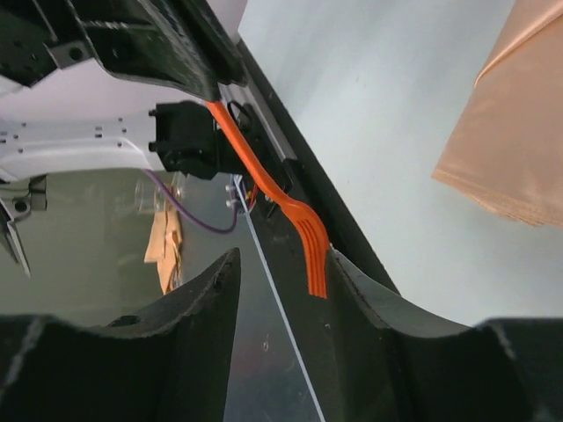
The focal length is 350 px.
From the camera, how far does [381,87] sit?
324 millimetres

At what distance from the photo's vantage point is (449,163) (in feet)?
0.764

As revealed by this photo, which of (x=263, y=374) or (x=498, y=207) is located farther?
(x=263, y=374)

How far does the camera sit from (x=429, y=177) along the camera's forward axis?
27.6 centimetres

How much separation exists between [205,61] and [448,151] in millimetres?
179

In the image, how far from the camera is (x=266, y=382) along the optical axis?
46.3 cm

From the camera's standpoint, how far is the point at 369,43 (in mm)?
341

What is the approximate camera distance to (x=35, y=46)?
24.0cm

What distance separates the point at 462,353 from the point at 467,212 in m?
0.235

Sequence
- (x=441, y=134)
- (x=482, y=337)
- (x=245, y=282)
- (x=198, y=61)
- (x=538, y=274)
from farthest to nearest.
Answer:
(x=245, y=282), (x=441, y=134), (x=538, y=274), (x=198, y=61), (x=482, y=337)

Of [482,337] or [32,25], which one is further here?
[32,25]

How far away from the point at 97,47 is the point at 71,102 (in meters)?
0.591

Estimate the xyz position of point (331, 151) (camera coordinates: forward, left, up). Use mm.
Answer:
(382, -51, 69)

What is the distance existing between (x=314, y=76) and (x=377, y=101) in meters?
0.118

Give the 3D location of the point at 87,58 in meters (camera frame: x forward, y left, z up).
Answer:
(0.178, 0.103, 0.081)

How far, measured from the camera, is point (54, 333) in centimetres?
3.6

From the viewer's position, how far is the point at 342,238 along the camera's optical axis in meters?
0.364

